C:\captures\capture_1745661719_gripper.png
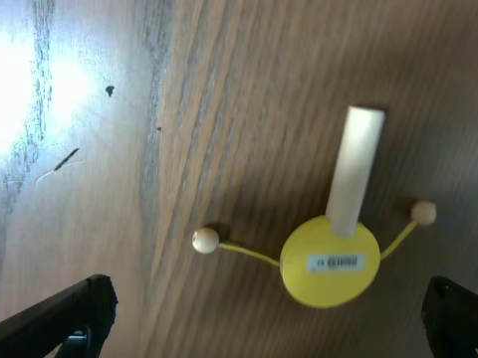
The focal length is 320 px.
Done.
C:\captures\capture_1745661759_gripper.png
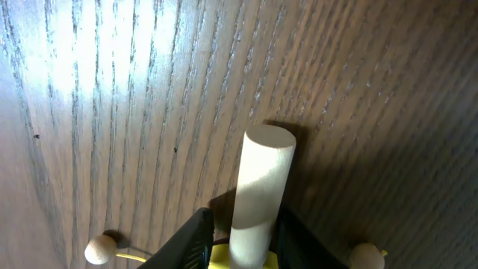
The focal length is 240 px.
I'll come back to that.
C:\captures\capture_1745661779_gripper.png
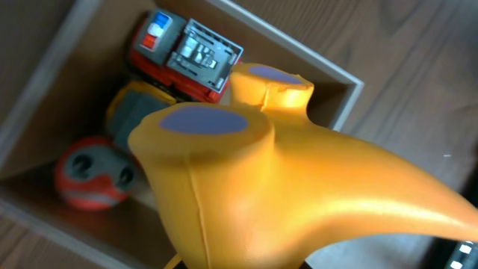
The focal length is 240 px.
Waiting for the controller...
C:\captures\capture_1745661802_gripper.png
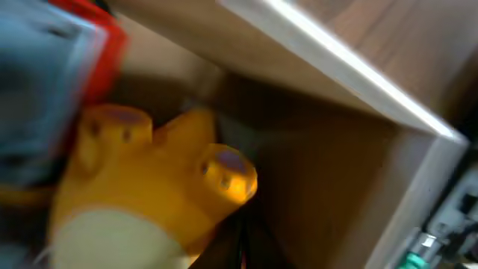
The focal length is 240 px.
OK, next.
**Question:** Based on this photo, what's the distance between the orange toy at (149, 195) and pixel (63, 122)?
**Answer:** 4.9 centimeters

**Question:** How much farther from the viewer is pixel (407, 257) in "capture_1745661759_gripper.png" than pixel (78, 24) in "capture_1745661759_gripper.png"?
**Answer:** 2.3 centimeters

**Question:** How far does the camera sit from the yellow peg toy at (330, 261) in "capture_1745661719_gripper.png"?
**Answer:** 15.4 centimeters

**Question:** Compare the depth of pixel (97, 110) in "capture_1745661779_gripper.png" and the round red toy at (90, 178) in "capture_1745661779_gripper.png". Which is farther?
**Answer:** Pixel (97, 110) in "capture_1745661779_gripper.png"

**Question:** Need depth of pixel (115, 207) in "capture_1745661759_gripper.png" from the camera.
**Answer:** 10.2 centimeters

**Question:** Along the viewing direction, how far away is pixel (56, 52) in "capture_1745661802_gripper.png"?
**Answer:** 8.6 centimeters

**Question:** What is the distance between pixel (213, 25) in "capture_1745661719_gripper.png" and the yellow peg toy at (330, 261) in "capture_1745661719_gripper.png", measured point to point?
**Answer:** 11.7 centimeters

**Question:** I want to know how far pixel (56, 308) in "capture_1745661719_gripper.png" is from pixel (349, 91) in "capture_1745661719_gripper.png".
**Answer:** 13.2 centimeters

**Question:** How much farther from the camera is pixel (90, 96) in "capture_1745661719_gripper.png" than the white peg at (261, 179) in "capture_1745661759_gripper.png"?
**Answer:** 6.3 centimeters

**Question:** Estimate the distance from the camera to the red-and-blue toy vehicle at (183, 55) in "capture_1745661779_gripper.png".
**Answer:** 17.6 centimeters

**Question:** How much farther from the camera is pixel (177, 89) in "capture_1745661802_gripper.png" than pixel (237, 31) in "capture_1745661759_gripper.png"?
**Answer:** 6.3 centimeters

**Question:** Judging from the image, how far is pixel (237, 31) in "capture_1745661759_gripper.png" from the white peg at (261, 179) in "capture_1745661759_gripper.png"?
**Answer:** 4.4 centimeters

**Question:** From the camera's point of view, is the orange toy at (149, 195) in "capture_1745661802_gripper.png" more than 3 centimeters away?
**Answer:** Yes

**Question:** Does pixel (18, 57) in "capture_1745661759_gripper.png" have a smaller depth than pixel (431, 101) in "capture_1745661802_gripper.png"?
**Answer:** Yes

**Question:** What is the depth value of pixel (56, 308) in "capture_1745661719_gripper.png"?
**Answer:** 7.8 centimeters

